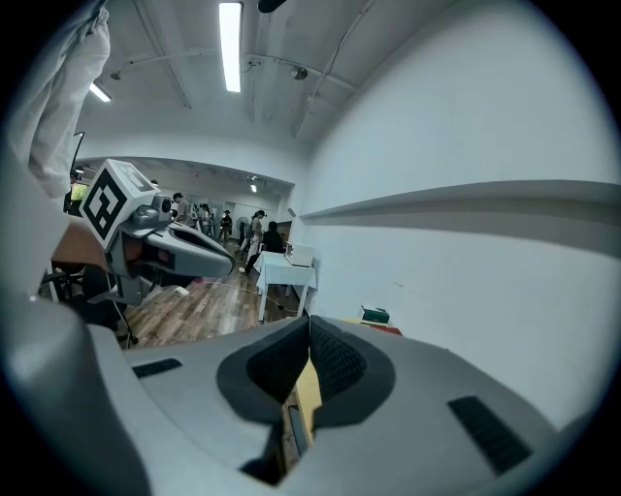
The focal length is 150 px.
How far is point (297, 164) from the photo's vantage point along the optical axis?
8.931 feet

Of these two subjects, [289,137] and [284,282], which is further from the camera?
[289,137]

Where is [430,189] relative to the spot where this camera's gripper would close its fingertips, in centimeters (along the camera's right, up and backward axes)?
(52.9, 29.8, -40.3)

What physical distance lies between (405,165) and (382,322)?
0.860 m

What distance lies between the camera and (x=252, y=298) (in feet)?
6.974

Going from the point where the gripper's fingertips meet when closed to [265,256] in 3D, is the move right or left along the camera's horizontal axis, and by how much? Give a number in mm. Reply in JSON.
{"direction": "left", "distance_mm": 604}

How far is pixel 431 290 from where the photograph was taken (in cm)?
57.0

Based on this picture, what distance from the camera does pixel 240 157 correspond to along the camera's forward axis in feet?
7.805

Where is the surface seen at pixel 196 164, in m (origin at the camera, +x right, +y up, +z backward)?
(-2.245, 1.609, -2.240)

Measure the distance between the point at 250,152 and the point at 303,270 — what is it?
8.011ft

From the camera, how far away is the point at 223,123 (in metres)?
2.142

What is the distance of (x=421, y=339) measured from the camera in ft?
1.765

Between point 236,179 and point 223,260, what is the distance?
5.291m

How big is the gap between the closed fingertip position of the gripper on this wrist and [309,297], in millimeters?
1983

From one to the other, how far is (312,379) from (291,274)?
4.382 feet

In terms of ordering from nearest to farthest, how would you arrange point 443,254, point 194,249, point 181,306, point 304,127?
1. point 194,249
2. point 443,254
3. point 181,306
4. point 304,127

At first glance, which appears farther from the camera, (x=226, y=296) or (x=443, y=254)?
(x=226, y=296)

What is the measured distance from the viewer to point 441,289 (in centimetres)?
52.5

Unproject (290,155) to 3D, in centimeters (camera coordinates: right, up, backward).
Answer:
(-39.4, 180.8, -265.4)

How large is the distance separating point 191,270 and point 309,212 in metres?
2.067

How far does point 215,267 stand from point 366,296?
104.1 cm

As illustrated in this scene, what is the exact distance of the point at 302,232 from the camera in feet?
9.348

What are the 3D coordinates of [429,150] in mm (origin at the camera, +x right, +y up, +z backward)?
(550, 439, -494)

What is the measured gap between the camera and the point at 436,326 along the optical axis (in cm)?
49.4

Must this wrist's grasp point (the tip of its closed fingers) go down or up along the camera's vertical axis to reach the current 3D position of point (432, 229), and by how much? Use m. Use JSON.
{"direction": "up", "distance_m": 0.136}

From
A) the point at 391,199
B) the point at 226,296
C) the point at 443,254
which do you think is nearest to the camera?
the point at 443,254
